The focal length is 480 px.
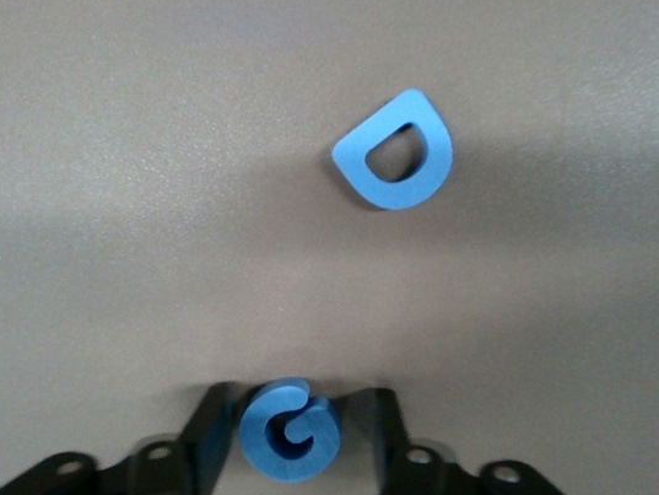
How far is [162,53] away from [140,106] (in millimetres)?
17

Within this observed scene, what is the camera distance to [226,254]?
0.154 metres

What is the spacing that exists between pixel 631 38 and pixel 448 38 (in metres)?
0.053

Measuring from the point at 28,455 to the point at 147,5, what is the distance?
0.157 m

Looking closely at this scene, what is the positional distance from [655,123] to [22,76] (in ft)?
0.628

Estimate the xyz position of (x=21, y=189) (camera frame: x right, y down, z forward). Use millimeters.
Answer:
(-98, -18, 149)

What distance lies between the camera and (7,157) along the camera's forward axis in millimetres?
149

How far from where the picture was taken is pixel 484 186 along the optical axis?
146 millimetres

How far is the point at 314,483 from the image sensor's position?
0.549 ft

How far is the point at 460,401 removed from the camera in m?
0.160

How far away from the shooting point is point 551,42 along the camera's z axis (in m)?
0.137

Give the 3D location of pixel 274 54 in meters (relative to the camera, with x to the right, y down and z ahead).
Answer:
(-0.016, -0.057, 0.140)

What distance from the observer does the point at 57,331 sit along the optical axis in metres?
0.158

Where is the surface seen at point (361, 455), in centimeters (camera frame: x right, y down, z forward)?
(1.1, 7.2, 16.4)

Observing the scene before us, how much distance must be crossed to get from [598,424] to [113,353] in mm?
166

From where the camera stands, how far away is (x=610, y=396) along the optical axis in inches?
6.23

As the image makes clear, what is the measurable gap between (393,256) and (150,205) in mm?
79

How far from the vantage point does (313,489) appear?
168 millimetres
